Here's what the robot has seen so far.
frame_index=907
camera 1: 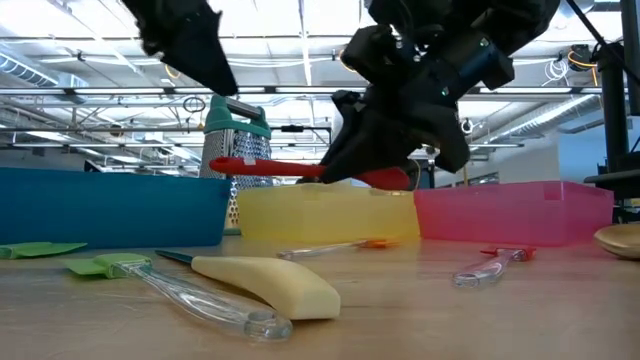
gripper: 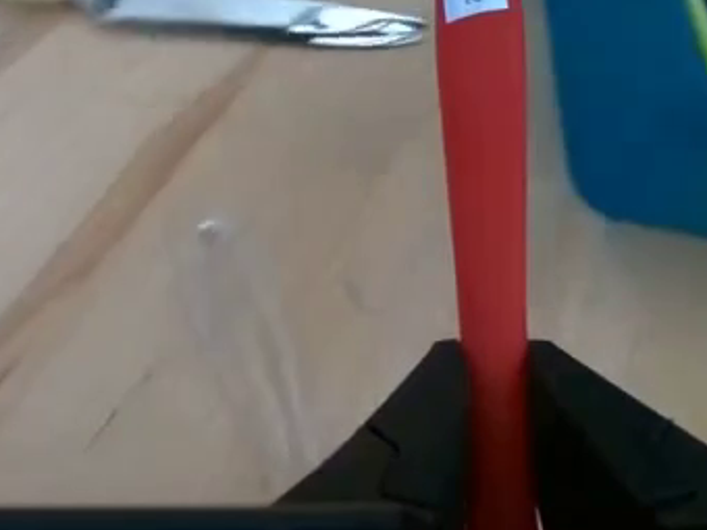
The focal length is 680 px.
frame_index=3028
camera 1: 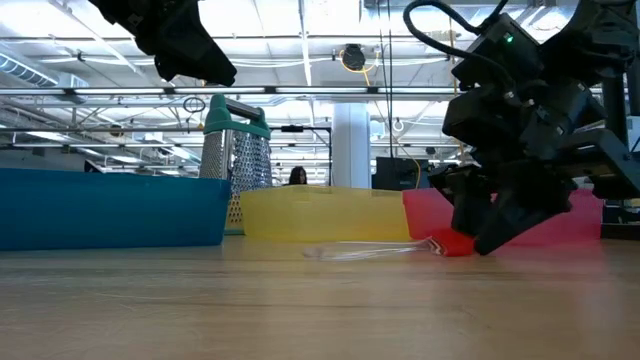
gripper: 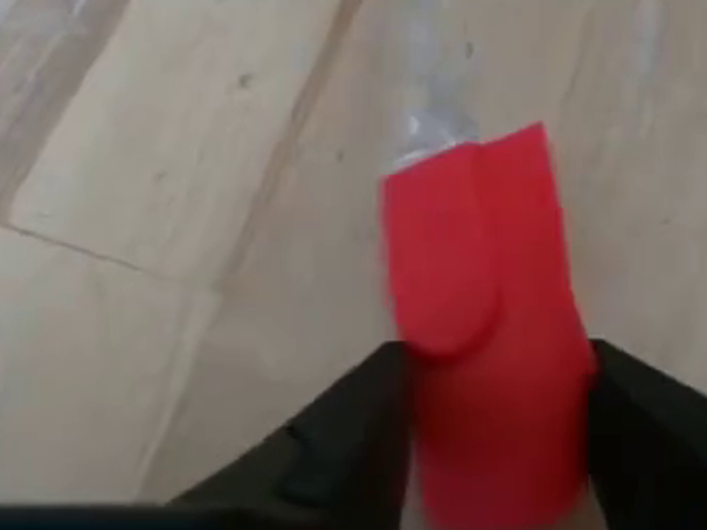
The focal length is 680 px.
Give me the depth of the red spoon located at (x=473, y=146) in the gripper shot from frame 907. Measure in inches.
4.8
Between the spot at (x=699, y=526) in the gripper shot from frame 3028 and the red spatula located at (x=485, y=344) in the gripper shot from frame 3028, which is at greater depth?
red spatula located at (x=485, y=344) in the gripper shot from frame 3028
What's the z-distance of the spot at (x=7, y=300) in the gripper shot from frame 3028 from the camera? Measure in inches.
4.6
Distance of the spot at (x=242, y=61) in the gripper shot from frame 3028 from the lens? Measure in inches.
4.9
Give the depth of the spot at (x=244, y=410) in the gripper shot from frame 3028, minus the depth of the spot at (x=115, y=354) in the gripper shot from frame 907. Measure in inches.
-2.0
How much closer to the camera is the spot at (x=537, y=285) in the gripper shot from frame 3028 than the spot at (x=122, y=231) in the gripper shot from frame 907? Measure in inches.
2.8
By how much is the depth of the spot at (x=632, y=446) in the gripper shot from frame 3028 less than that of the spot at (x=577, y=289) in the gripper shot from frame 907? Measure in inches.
5.0
